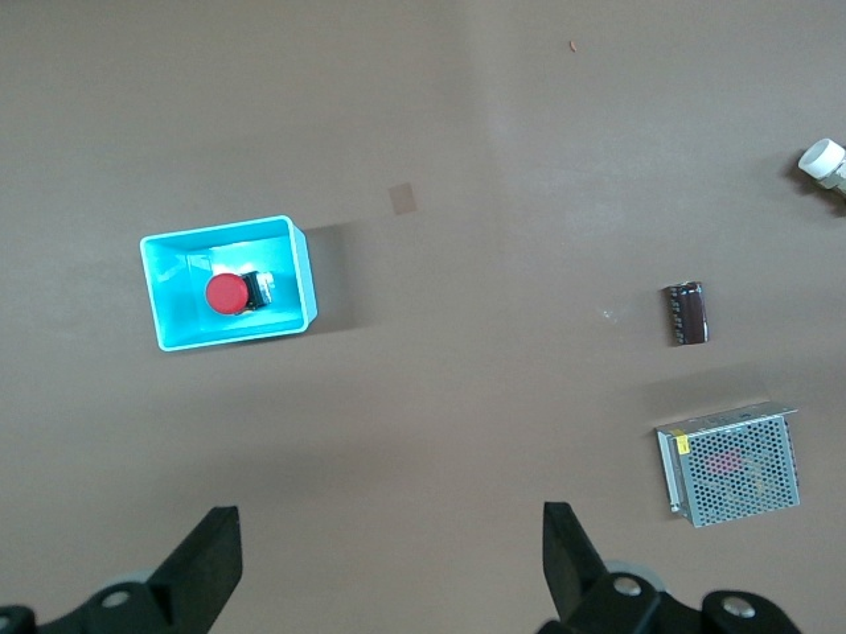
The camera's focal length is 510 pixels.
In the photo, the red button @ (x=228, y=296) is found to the left of the gripper.
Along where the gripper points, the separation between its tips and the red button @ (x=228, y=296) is 12.1 inches.
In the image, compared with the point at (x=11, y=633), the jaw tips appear higher.
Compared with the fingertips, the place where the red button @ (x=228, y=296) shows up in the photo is higher.
